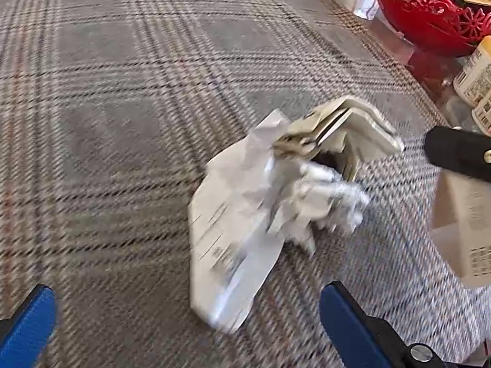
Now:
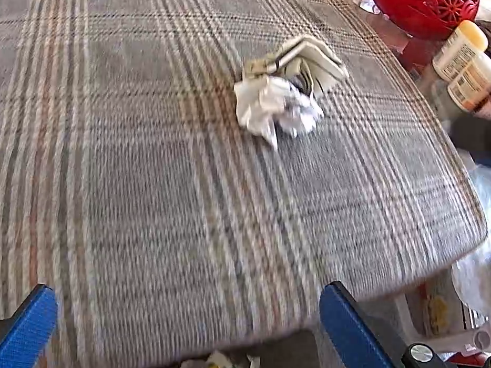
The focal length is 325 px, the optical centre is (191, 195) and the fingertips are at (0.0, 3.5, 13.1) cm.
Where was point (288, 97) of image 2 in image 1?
[334, 197]
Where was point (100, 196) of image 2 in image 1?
[93, 351]
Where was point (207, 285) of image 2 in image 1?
out of view
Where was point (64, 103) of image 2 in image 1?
[31, 211]
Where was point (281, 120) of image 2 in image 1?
[321, 220]
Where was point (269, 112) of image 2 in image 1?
[309, 217]
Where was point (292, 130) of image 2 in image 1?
[330, 226]
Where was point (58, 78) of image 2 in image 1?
[22, 171]
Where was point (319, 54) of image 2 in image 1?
[368, 123]
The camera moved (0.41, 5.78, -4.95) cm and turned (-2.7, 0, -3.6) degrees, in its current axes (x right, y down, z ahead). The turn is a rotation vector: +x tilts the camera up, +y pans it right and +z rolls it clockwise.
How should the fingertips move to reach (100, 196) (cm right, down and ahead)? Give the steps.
In image 1: (93, 351)
Lens distortion: too large to triangulate
Estimated depth ≈ 17.5 cm
Right of the camera = (x − centre x) × depth ÷ focal length = (100 − 191) × 17.5 ÷ 325 = -4.9 cm
Down from the camera = (y − centre y) × depth ÷ focal length = (196 − 195) × 17.5 ÷ 325 = 0.1 cm
From the fingertips = (right, down, depth) − fingertips = (-4.9, 0.1, 17.5) − (0.0, 3.5, 13.1) = (-4.9, -3.4, 4.4) cm
Would the fingertips close on that exact spot? no
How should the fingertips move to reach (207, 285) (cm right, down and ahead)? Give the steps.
In image 1: out of view, so can't triangulate
Estimated depth ≈ 16.3 cm
Right of the camera = (x − centre x) × depth ÷ focal length = (207 − 191) × 16.3 ÷ 325 = 0.8 cm
Down from the camera = (y − centre y) × depth ÷ focal length = (285 − 195) × 16.3 ÷ 325 = 4.5 cm
From the fingertips = (right, down, depth) − fingertips = (0.8, 4.5, 16.3) − (0.0, 3.5, 13.1) = (0.8, 1.0, 3.2) cm
Would the fingertips close on that exact spot? no
